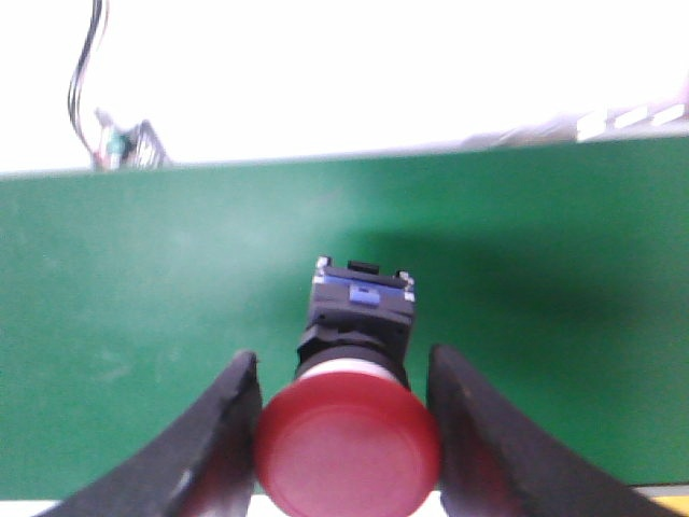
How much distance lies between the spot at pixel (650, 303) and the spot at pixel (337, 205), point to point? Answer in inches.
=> 5.4 in
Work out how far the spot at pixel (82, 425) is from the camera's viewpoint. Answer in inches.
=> 9.6 in
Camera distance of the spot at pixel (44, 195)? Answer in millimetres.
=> 225 mm
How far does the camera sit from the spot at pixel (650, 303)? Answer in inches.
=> 8.7 in
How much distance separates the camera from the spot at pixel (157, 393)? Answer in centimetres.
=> 24.0 cm
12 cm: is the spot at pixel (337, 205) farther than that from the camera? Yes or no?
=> yes
